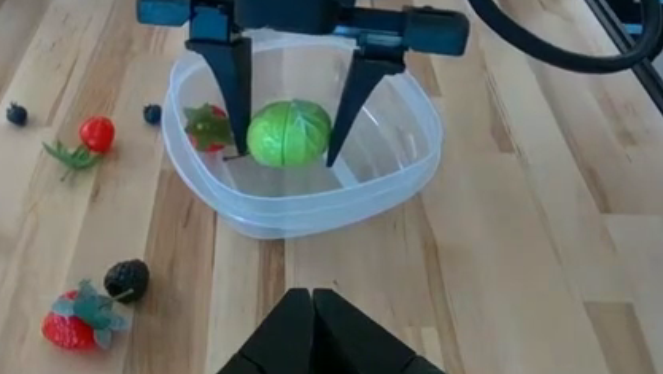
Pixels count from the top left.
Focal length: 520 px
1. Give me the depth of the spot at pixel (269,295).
Approx. 30.2 centimeters.
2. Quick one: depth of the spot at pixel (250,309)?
Approx. 29.5 centimeters.
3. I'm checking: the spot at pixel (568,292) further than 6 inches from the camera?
Yes.
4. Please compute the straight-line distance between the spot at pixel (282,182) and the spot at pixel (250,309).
Approx. 10.2 centimeters.
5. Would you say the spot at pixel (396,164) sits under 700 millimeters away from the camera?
Yes.
